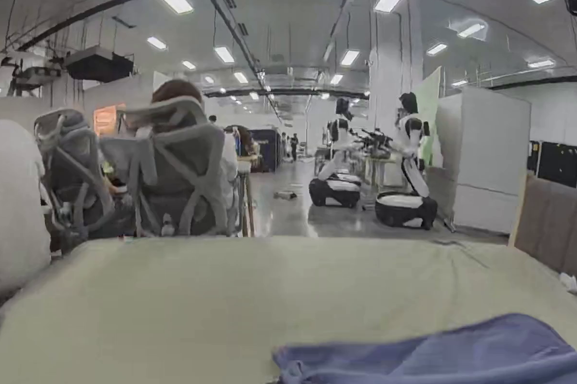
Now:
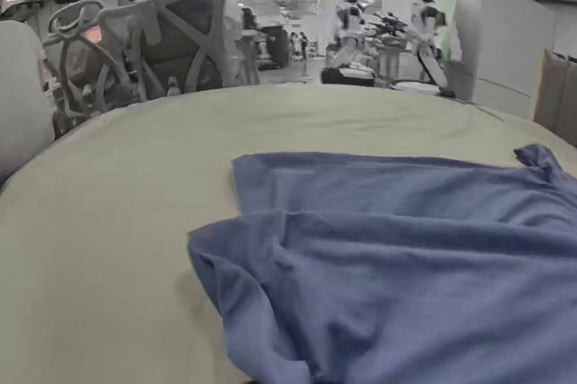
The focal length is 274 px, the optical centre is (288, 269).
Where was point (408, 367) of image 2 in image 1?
out of view
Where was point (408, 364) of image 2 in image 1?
out of view
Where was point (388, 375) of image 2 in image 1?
out of view
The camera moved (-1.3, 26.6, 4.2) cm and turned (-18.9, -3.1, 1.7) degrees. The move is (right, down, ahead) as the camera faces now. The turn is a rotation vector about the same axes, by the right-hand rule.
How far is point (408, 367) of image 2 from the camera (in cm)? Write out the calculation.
Match in image 1: out of view, so can't triangulate
Depth ≈ 14.3 cm
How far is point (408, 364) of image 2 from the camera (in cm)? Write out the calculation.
Match in image 1: out of view, so can't triangulate
Depth ≈ 14.4 cm
